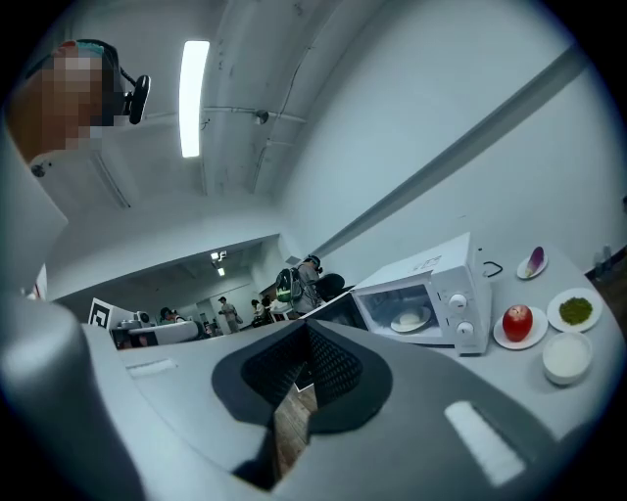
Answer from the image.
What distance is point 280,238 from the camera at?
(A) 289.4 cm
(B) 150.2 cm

A

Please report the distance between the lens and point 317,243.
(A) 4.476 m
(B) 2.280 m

B

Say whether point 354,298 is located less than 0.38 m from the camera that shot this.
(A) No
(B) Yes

A

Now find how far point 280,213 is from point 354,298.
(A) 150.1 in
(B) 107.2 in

B

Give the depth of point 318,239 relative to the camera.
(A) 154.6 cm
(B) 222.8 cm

B

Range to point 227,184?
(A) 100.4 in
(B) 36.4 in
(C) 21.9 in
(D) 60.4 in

A

